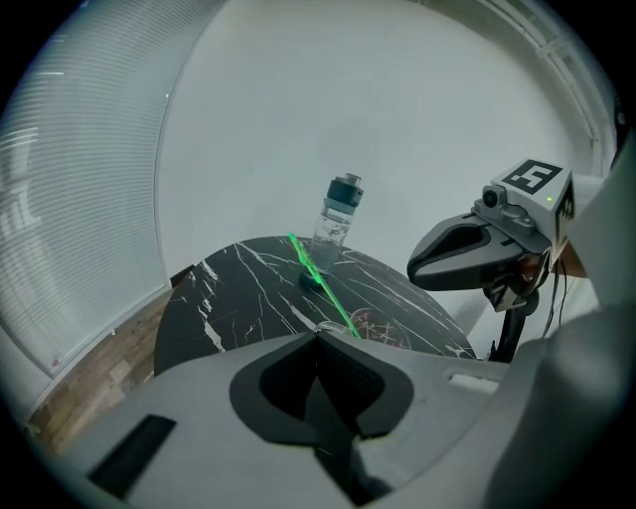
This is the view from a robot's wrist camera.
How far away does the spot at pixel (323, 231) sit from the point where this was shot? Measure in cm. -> 30.5
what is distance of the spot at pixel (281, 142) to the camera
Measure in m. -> 0.632
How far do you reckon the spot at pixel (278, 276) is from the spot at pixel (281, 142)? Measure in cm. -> 68.0
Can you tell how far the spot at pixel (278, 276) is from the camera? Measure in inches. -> 13.9
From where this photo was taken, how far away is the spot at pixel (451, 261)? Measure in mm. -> 97
